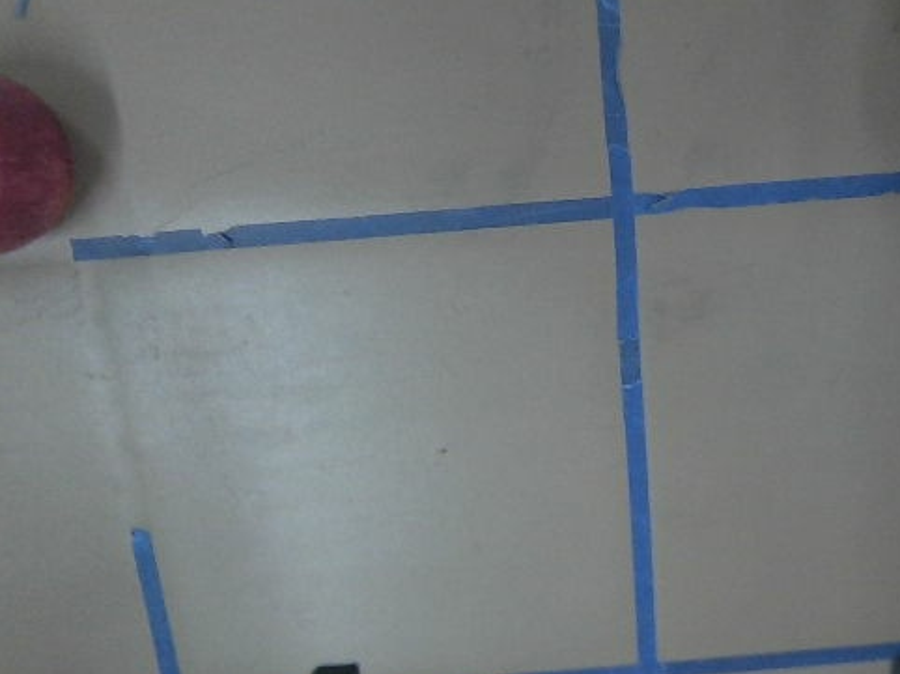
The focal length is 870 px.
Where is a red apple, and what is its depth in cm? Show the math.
Position in the image: (10, 161)
Opposite edges: (15, 81), (15, 249)
Size in the image = 249 − 81 = 168 px
Actual size ≈ 6.9 cm
Distance from the camera = focal length × actual size / size in the image = 870 × 6.9 / 168 = 35.7 cm
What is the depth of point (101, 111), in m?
0.36
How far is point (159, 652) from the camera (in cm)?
41.0
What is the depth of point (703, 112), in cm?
36.1
